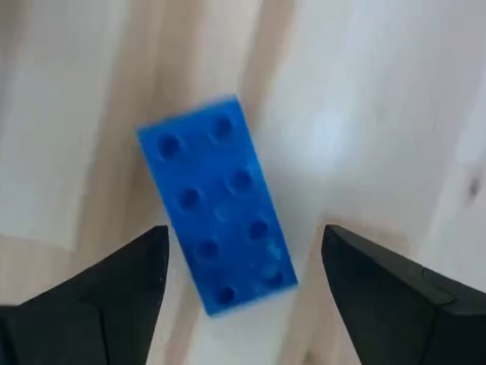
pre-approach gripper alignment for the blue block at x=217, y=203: 10 millimetres left, then 17 millimetres up
